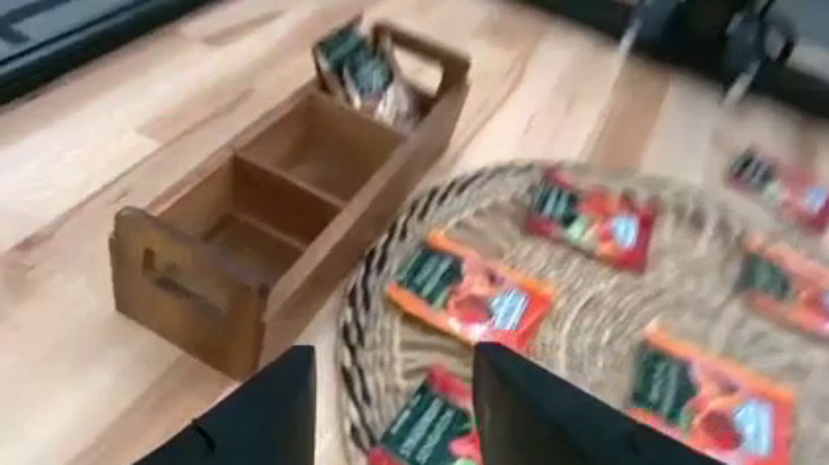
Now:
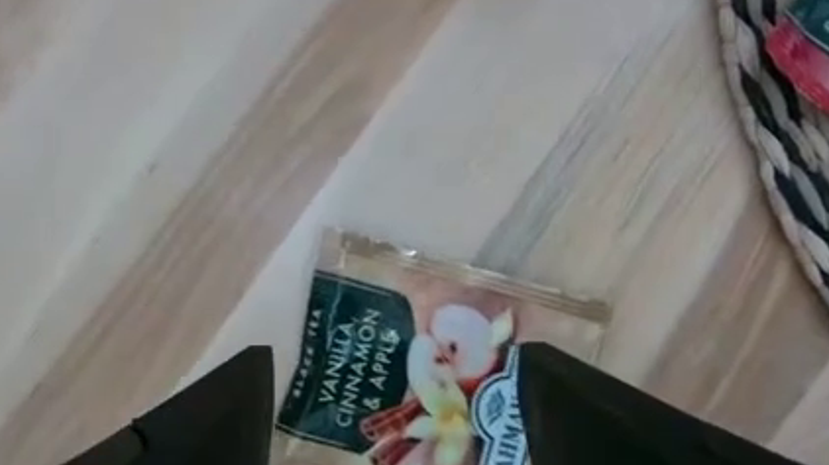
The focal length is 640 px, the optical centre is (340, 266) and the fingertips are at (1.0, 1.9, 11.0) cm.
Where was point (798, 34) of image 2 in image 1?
[389, 455]
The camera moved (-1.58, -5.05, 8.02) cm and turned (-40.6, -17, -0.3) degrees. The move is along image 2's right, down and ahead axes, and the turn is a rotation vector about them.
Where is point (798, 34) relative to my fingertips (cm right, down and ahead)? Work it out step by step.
In image 1: (389, 455)
Lens distortion: small
Corrected for the turn = (389, 455) rotated by (40.6, 17, 0.3) degrees = (608, -28)
Disparity in x = 608 - 798 = -190 px
Pixels from centre = 608 - 340 = 268 px
Depth = (focal length × move right - pixels from centre × move ahead) / disparity = (640 × (-1.58) - 268 × 8.02) / (-190) = (-1011.2 - 2149.36) / (-190) = -3160.56 / (-190) = 16.6 cm
Right of the camera ≈ 12.1 cm
Down from the camera ≈ -6.1 cm
Offset = (right, down, depth) - fingertips = (12.1, -6.1, 16.6) - (1.0, 1.9, 11.0) = (11.1, -8.0, 5.6) cm
Would the fingertips close on that exact spot? no
